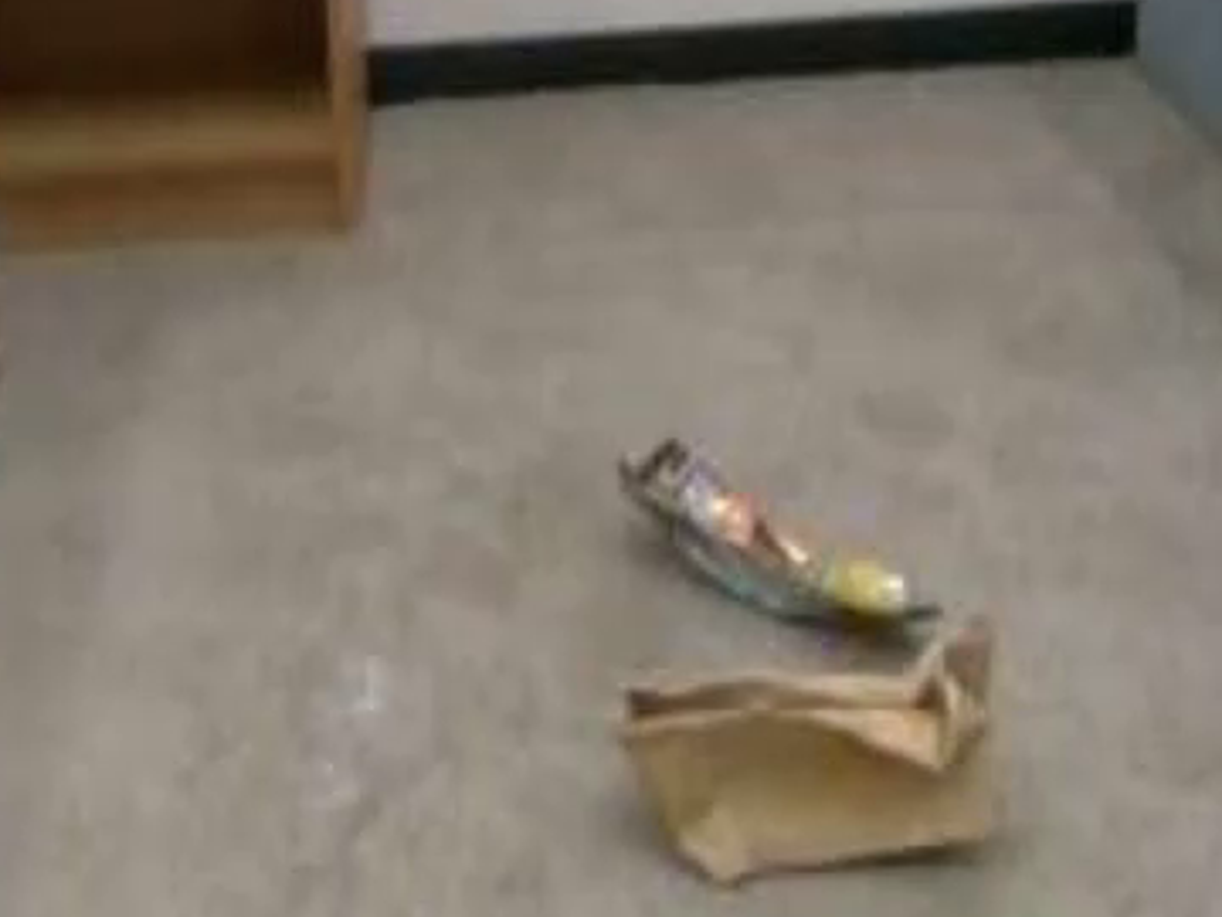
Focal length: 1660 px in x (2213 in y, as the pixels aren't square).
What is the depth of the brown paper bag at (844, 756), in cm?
78.2
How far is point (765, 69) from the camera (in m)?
1.800
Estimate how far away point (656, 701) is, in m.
0.803
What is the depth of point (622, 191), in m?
1.551
